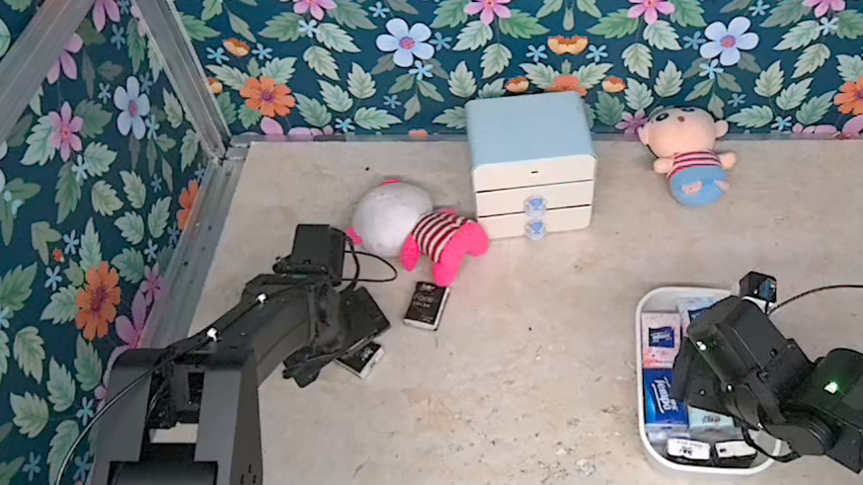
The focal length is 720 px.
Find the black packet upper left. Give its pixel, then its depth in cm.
(429, 303), 100.6 cm
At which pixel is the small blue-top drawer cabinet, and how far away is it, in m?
(533, 154), 0.990 m
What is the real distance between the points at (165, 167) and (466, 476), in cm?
67.0
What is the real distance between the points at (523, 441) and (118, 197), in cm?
64.4
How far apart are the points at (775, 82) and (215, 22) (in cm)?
88.2
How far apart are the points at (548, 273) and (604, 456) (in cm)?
28.2
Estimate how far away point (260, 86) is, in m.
1.183
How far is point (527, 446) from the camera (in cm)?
90.0
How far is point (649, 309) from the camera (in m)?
0.949
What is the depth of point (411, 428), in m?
0.914
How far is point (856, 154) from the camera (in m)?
1.222
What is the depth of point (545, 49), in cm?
113.5
